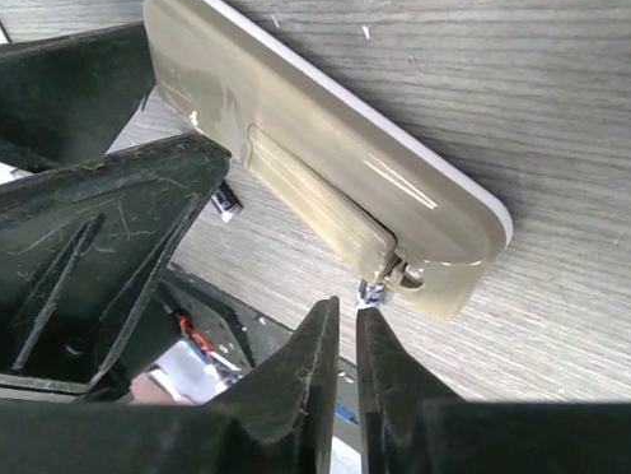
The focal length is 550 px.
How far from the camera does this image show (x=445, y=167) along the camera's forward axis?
13.8cm

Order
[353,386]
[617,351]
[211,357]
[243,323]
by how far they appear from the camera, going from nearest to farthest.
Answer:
[617,351] → [353,386] → [243,323] → [211,357]

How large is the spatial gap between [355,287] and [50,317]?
4.44 inches

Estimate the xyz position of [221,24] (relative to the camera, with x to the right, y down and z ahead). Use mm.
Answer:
(-26, -61, 162)

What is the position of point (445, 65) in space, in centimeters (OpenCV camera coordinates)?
(3.1, -4.0, 12.7)

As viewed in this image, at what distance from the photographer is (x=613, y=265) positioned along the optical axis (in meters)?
0.126

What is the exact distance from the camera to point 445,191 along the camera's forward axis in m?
0.133

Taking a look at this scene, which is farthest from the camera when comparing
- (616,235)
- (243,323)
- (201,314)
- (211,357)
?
(211,357)

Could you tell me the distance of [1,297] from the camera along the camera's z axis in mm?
157

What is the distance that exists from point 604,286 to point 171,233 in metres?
0.119

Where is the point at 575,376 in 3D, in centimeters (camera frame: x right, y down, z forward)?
(8.0, 4.3, 16.1)

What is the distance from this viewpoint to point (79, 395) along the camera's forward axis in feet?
0.574

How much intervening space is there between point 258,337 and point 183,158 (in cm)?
23.2

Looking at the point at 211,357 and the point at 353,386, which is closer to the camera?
the point at 353,386

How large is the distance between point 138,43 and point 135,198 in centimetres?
7.4

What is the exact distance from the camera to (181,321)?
42.5 cm

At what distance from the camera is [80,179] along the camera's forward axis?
0.141 m

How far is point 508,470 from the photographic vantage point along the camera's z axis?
3.1 centimetres

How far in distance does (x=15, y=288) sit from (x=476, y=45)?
135 millimetres

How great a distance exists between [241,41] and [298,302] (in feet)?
0.502

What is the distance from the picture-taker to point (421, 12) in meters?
0.124

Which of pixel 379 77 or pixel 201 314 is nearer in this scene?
pixel 379 77

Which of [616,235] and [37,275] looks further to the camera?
[37,275]
